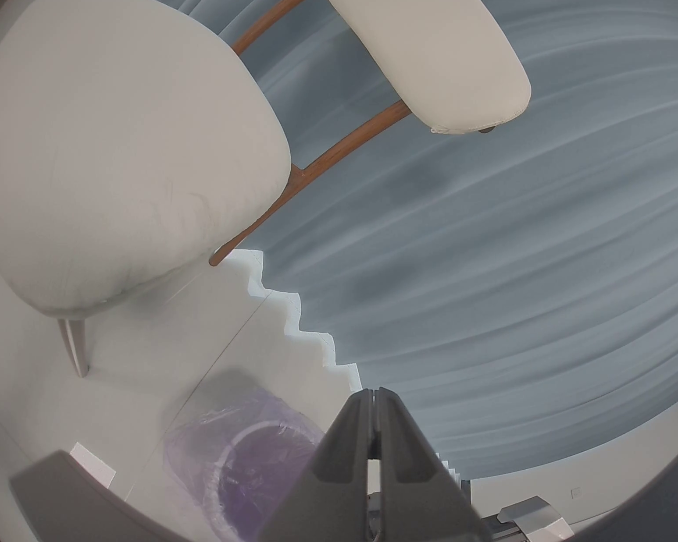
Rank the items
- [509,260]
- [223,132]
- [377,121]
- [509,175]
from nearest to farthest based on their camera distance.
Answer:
[223,132] < [377,121] < [509,175] < [509,260]

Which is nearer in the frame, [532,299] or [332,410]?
[532,299]

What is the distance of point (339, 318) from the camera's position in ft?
2.221

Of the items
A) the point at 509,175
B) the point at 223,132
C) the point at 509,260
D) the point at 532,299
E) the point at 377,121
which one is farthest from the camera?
the point at 532,299

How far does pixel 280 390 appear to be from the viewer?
2.056 feet

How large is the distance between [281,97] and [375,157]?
25.0 cm

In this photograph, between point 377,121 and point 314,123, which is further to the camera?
point 314,123

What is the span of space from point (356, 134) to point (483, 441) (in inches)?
60.31

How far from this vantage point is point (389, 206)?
19.32 inches

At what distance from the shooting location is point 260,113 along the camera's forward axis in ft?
0.891

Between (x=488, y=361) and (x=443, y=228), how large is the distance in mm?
497

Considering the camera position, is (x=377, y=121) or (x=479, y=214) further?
(x=479, y=214)

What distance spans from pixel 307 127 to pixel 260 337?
58.5 cm

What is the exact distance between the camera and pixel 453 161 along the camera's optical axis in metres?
0.418

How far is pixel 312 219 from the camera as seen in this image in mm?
648

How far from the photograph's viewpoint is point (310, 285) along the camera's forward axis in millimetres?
751

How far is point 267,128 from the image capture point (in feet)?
0.905

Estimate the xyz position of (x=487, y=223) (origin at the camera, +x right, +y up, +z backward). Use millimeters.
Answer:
(363, 120, -485)

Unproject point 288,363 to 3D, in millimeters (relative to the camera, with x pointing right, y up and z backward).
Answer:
(-165, -294, -694)

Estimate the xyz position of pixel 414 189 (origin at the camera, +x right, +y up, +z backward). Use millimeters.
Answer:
(161, 180, -464)

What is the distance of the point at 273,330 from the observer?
0.704 m

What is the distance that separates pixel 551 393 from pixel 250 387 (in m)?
1.169

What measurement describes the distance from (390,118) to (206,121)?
251 mm
